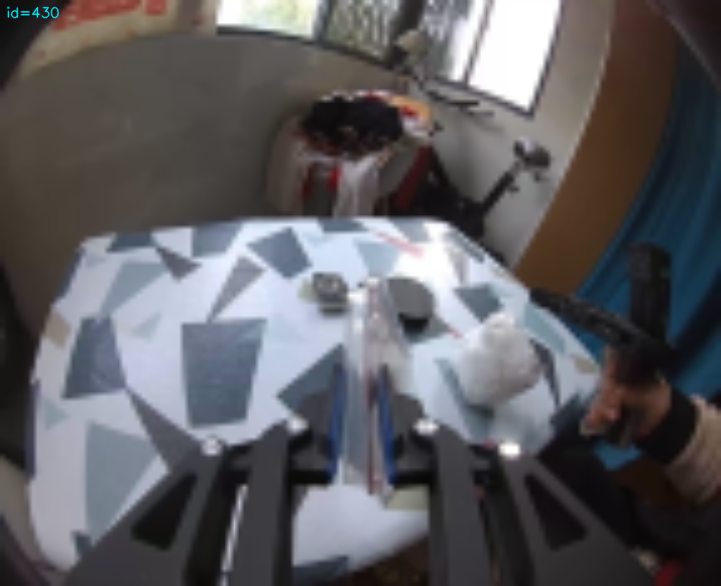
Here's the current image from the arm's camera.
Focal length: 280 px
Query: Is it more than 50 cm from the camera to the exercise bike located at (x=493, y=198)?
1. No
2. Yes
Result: 2
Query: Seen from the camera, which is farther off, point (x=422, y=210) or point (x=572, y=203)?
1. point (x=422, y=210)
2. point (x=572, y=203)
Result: 1
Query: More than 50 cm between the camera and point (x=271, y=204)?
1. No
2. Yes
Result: 2
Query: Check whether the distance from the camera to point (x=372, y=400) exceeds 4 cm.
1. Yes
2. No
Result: 1
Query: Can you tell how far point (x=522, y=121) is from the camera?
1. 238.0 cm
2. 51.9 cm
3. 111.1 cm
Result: 3
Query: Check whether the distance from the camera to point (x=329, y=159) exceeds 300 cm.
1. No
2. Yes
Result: 1
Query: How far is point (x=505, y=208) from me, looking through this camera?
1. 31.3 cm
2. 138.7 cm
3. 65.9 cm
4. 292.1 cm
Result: 2
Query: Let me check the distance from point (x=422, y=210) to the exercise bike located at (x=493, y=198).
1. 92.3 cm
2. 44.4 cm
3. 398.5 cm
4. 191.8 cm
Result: 2
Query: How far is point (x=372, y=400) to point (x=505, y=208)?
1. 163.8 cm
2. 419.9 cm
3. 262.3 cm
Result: 1
